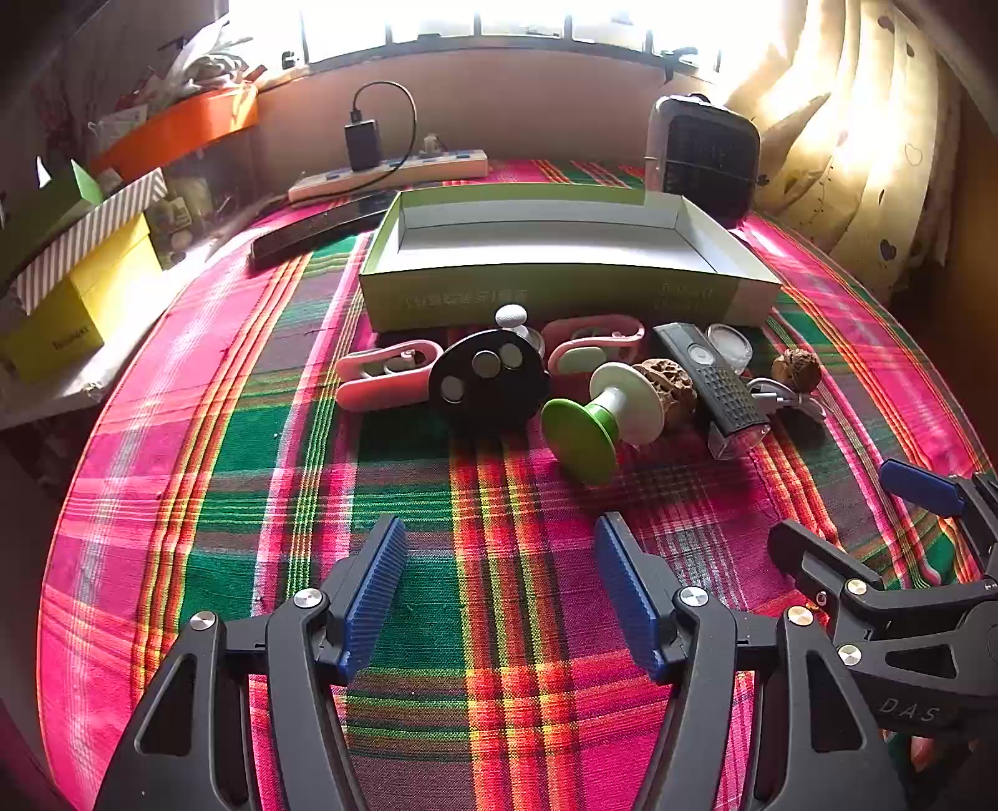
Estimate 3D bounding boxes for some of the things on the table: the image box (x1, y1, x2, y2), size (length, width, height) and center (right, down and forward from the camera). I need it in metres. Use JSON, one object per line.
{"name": "green and white knob", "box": [541, 362, 664, 485], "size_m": [0.036, 0.030, 0.033], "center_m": [0.036, 0.009, 0.131]}

